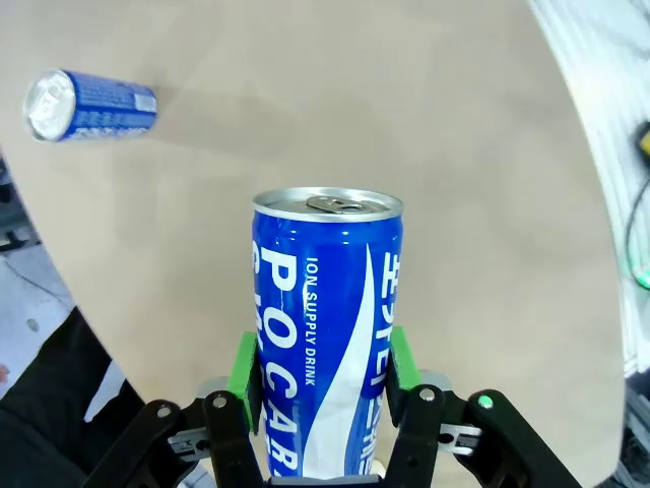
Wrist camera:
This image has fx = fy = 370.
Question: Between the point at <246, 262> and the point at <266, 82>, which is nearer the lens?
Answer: the point at <266, 82>

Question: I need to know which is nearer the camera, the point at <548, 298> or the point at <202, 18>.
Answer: the point at <202, 18>

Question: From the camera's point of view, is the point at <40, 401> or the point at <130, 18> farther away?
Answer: the point at <40, 401>

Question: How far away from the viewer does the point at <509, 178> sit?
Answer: roughly 319 mm

